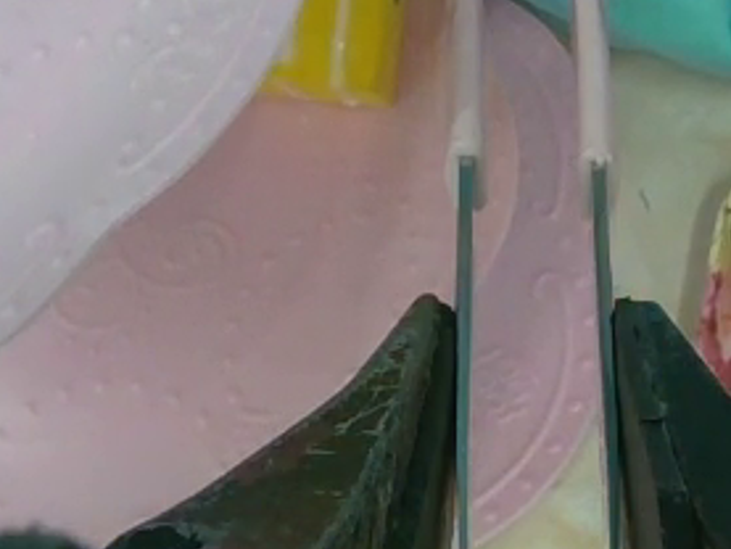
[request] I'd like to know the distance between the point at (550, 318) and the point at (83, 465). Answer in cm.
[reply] 12.9 centimetres
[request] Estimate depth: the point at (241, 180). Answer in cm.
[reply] 25.7 centimetres
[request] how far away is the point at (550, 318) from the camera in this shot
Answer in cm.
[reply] 31.5 centimetres
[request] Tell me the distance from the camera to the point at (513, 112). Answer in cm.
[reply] 31.9 centimetres
